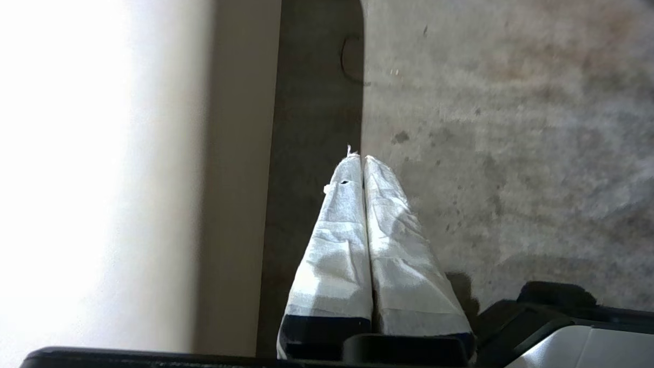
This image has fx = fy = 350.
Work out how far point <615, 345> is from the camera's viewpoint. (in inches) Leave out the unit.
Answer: 13.3
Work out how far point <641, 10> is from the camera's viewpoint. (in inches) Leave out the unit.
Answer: 24.4
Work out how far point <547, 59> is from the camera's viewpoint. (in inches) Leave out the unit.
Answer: 24.3
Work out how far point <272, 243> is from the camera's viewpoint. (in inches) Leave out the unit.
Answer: 24.0
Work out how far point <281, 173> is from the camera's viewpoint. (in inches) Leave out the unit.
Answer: 24.3
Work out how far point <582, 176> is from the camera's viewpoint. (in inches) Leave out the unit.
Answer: 23.7
